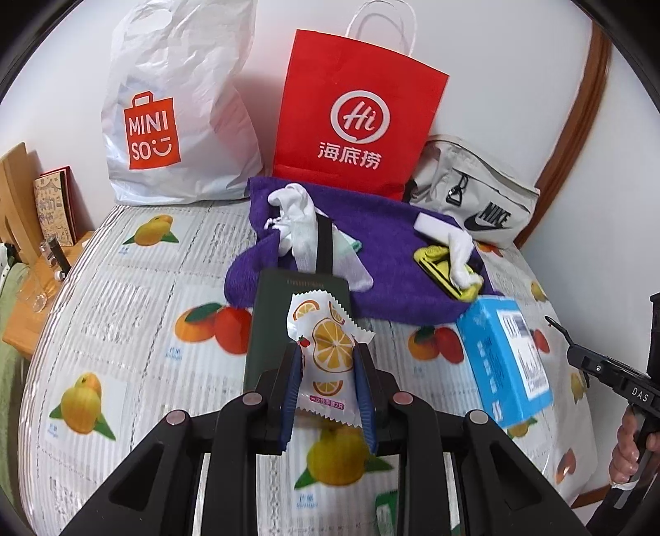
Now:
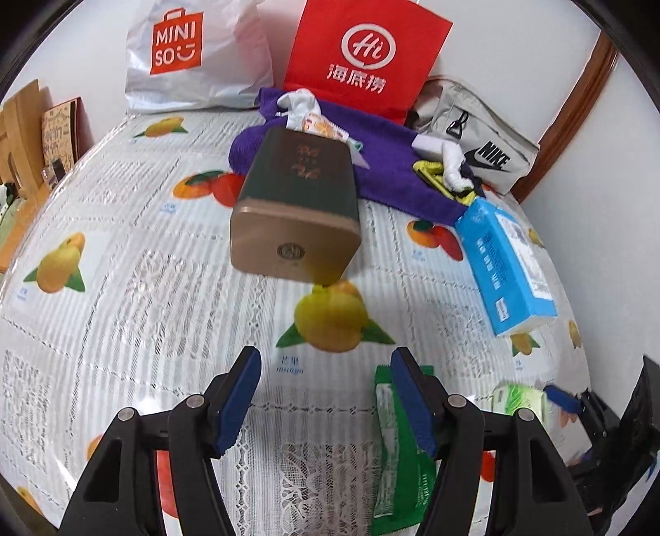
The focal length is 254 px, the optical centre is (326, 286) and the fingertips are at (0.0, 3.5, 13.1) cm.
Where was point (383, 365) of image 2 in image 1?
[383, 492]
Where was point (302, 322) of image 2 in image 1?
[313, 465]
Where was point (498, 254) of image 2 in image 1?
[496, 359]
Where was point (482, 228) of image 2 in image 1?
[483, 332]
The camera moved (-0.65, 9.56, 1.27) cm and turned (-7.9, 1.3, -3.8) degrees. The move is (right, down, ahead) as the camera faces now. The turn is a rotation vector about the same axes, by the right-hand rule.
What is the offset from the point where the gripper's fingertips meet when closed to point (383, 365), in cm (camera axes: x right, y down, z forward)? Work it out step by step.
In image 1: (383, 492)
Lens distortion: too large to triangulate
Estimated depth ≈ 16.4 cm
Right of the camera ≈ 3.9 cm
Down from the camera ≈ 5.4 cm
From the fingertips = (right, down, depth) - fingertips = (3.9, 5.4, 16.4) - (0.0, 3.5, 13.1) = (3.9, 1.9, 3.3) cm
Between the fingers? no
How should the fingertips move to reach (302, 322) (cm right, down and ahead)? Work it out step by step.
In image 1: (313, 465)
Lens distortion: too large to triangulate
Estimated depth ≈ 17.4 cm
Right of the camera = (x - centre x) · depth / focal length = (302 - 326) · 17.4 / 254 = -1.6 cm
Down from the camera = (y - centre y) · depth / focal length = (322 - 286) · 17.4 / 254 = 2.5 cm
From the fingertips = (right, down, depth) - fingertips = (-1.6, 2.5, 17.4) - (0.0, 3.5, 13.1) = (-1.6, -1.0, 4.3) cm
Between the fingers? no
